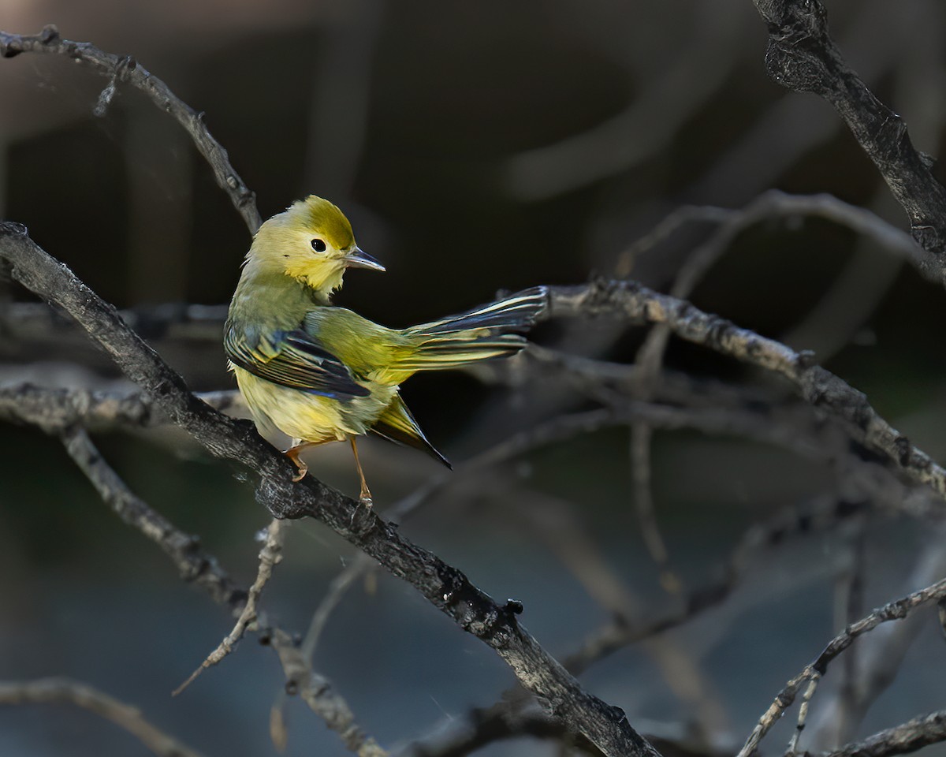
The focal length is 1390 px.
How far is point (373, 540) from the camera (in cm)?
37.3
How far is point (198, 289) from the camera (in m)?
0.450
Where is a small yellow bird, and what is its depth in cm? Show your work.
Location: (340, 345)
Opposite edges: (230, 308), (516, 351)
Size in pixels = √((516 − 230)² + (351 − 308)²) = 289 px
Real size ≈ 7.8 cm
Depth = focal length × real size / size in pixels = 1390 × 7.8 / 289 = 37.5 cm
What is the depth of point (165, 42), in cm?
49.8
